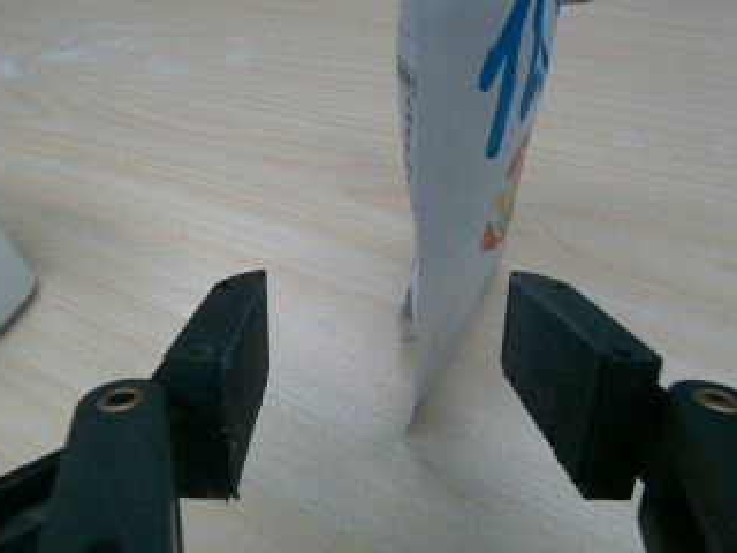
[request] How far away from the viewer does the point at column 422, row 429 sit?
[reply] 6.4 in.
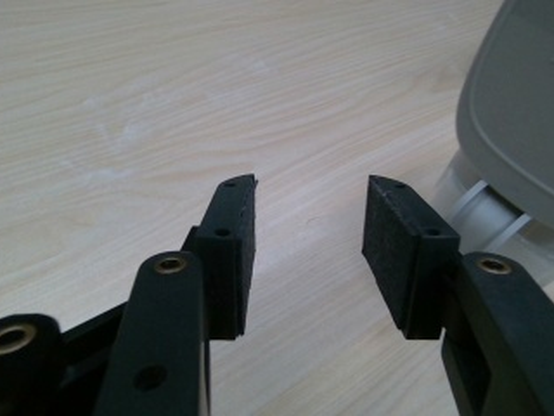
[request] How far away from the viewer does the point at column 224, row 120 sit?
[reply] 11.4 in.
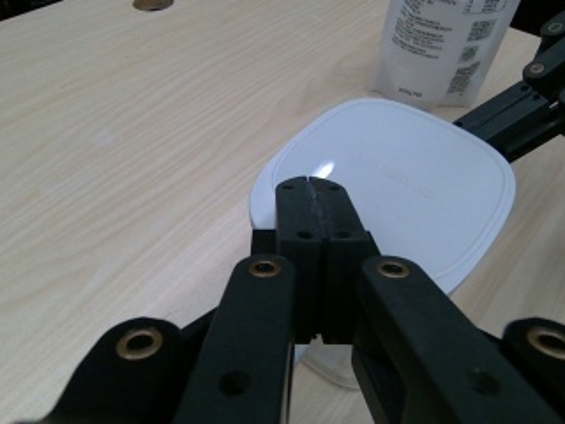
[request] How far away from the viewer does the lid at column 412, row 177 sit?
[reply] 4.8 in.
